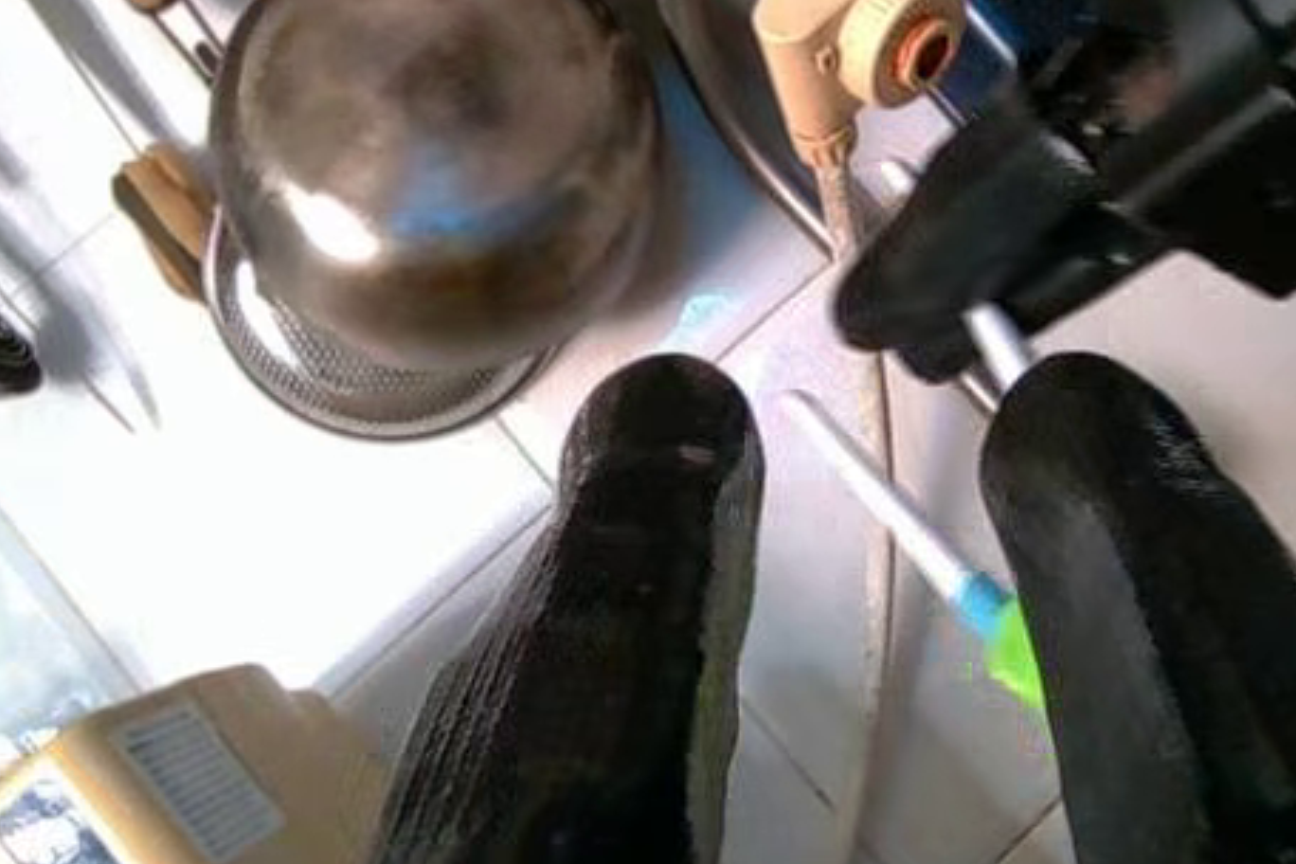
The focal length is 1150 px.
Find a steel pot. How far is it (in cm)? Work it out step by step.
Position in the image: (439, 146)
Edges: (211, 149), (660, 149)
Span in the image = 660 - 211 = 449 px
True span ≈ 16.4 cm
Depth = focal length × true span / span in the image = 1150 × 16.4 / 449 = 42.0 cm
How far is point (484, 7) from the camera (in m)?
0.43
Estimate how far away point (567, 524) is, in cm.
7.5
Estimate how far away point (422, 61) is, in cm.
41.5
